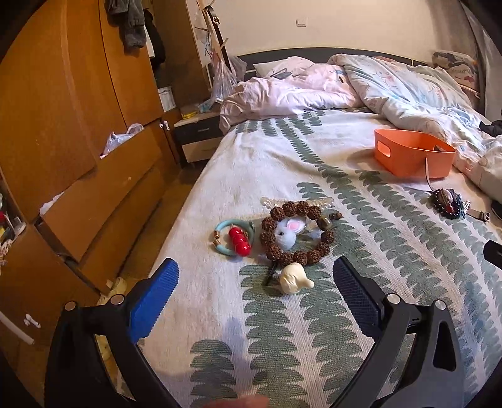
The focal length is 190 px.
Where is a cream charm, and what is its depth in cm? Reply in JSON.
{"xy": [295, 279], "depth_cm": 18.4}
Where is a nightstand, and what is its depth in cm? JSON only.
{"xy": [199, 140], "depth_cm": 145.9}
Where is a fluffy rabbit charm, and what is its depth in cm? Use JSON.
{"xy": [287, 234], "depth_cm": 23.5}
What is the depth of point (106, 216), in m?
0.63
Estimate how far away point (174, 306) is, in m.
0.21
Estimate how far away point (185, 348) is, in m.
0.16
